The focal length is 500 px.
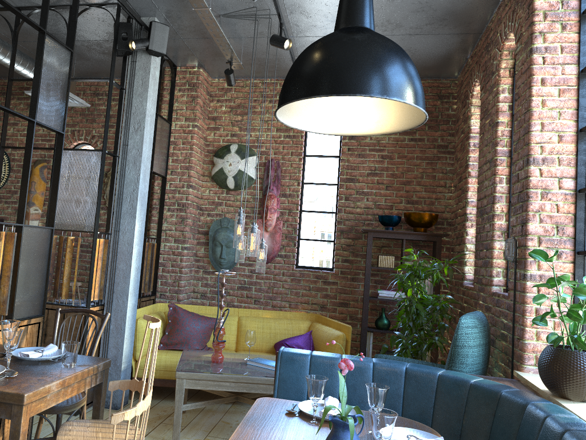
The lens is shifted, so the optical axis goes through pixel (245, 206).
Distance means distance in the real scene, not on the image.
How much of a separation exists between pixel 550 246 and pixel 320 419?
166 cm

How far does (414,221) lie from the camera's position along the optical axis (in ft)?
16.0

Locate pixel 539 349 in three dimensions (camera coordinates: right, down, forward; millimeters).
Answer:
(1620, 781, 2773)

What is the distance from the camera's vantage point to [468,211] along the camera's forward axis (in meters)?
4.47

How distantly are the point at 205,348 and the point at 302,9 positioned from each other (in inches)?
124

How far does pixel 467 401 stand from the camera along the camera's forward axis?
246 centimetres

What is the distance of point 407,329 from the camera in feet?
13.0

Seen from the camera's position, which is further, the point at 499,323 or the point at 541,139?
the point at 499,323

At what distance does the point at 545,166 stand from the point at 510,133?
814mm

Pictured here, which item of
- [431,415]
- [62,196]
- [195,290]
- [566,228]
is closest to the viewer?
[431,415]

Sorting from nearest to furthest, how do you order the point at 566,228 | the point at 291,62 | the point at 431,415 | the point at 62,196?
the point at 431,415 → the point at 566,228 → the point at 62,196 → the point at 291,62

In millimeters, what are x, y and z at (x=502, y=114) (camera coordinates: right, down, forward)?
(1846, -660, 3616)

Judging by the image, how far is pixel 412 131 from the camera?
5302mm

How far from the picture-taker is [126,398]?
4.24 m

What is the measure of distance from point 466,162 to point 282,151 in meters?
1.90

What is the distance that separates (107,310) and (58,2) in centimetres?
262

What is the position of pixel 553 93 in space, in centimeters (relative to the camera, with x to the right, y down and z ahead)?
(176, -65, 289)

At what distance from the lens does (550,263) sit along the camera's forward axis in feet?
9.19

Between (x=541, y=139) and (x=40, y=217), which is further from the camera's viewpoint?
(x=40, y=217)

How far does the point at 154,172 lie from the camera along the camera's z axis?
5105 mm

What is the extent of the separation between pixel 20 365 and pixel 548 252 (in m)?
2.86

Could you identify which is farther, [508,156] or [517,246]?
[508,156]

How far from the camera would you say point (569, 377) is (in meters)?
2.21
